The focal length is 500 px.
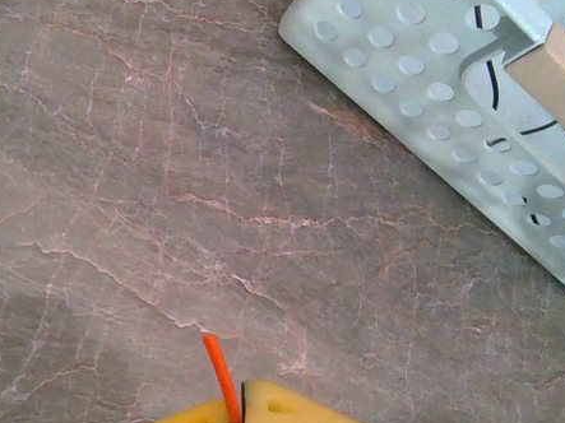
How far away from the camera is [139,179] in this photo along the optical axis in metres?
0.167

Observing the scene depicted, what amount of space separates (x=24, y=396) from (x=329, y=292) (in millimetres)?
110

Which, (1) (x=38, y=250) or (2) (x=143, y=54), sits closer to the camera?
(1) (x=38, y=250)

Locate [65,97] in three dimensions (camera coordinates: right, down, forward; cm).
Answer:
(-7.2, -3.8, 16.2)

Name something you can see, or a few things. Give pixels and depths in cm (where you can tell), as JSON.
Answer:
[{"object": "thin orange wire", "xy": [221, 377]}, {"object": "grey marbled table", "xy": [19, 150], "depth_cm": 15.1}, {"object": "blue basket", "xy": [427, 61], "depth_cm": 17.3}]

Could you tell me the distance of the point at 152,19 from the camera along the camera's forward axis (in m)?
0.183

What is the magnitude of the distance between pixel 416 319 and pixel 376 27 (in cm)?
11.3

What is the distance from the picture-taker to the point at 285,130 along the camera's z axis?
199 mm

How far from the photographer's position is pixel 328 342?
18.7 centimetres

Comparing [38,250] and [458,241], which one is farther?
[458,241]

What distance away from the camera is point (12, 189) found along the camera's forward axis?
14.8cm

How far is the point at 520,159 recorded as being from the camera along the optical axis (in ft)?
0.625

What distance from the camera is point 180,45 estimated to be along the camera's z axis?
186 mm

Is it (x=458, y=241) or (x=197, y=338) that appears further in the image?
(x=458, y=241)

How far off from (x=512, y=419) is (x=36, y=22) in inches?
9.56

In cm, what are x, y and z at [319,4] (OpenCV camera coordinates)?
(1.3, -7.2, 17.8)

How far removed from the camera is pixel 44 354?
0.465 feet

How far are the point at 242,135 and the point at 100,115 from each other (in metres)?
0.053
